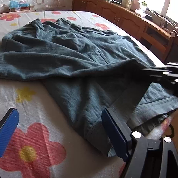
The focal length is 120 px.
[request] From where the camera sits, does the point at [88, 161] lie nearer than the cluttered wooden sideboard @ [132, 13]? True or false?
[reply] True.
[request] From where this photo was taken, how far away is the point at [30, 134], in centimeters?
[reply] About 11.3cm.
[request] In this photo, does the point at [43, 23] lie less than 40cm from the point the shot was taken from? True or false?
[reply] True.
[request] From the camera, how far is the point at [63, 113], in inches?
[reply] About 5.6in.
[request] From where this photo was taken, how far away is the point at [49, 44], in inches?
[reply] About 7.5in.
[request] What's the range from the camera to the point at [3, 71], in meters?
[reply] About 0.140m.
